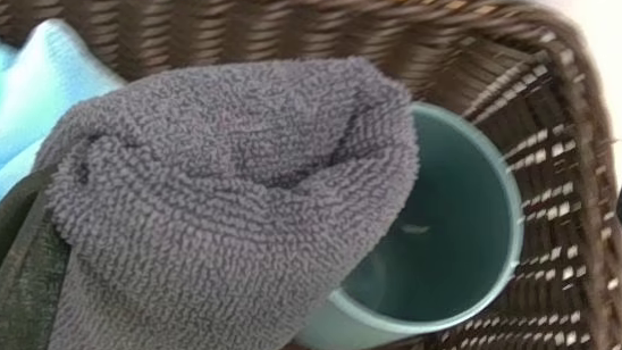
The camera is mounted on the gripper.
Could you check which is nearer to the camera, the surface at (445, 150) or the surface at (152, 55)?
the surface at (445, 150)

Does the surface at (152, 30) sit beyond the 6.6 inches mark from the camera? Answer yes or no.
yes

What's the camera depth reading for the surface at (546, 0)? Roughly is fine.
11 inches

Find the depth of the surface at (597, 177). Roughly is fine.
10 inches

What's the z-distance of the surface at (603, 323) from the camera? Roughly is fine.
10 inches

From this vantage point, how far off is the surface at (610, 250)? Roughly is fine.
10 inches

